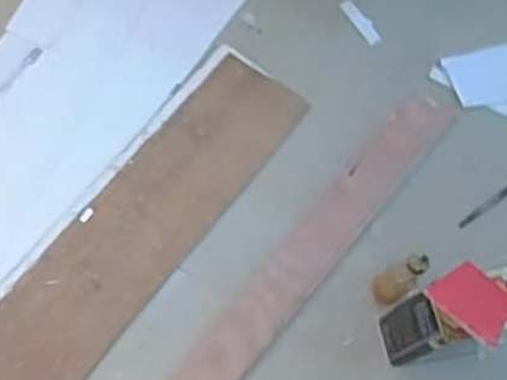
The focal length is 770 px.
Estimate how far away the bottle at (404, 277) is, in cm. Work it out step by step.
Edge pixels: (373, 298), (428, 259)
True span ≈ 10.7 cm
Apparent span = √((428 - 373)² + (298 - 259)²) = 67 px
Distance from the camera = focal length · true span / apparent span = 770 · 10.7 / 67 = 123.0 cm
